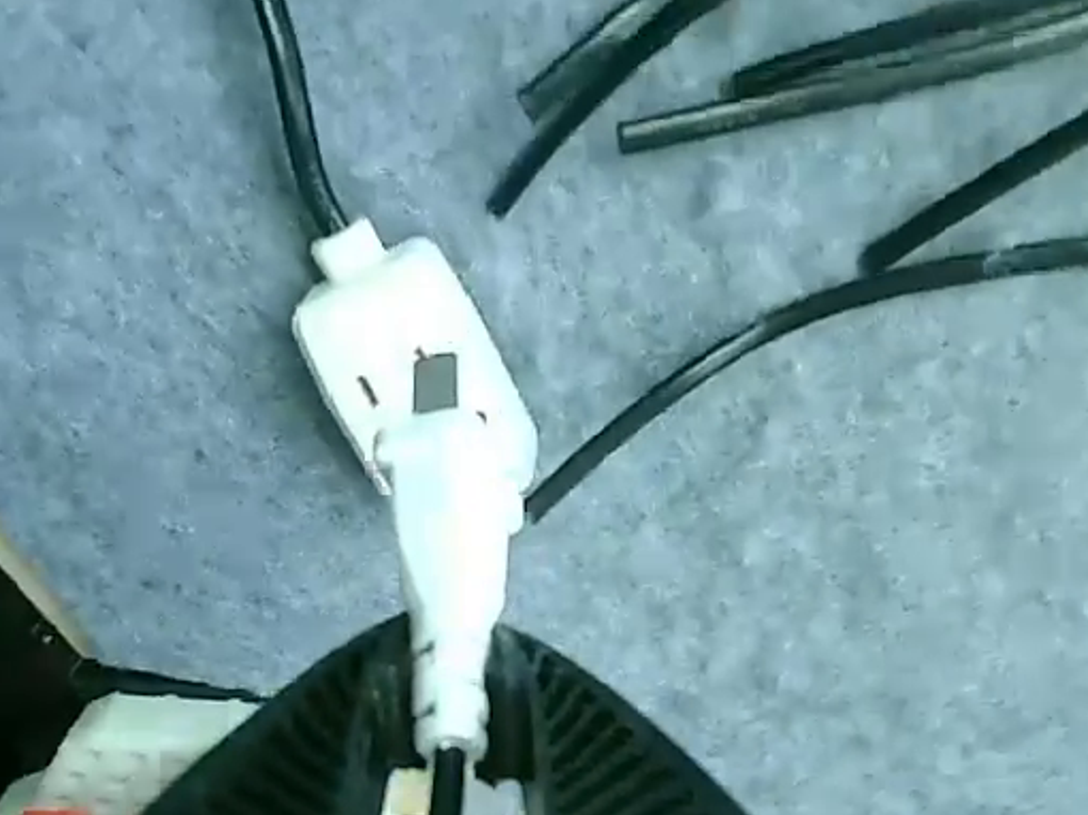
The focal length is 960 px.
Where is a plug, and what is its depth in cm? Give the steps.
Location: (389, 308)
Opposite edges: (331, 409), (487, 331)
Size in pixels = sqrt((487 - 331)^2 + (409 - 331)^2) = 174 px
Real size: about 3.2 cm
Depth = focal length * real size / size in pixels = 960 * 3.2 / 174 = 17.7 cm
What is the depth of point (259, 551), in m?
0.215
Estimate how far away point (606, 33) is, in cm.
15.9
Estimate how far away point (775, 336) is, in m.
0.184
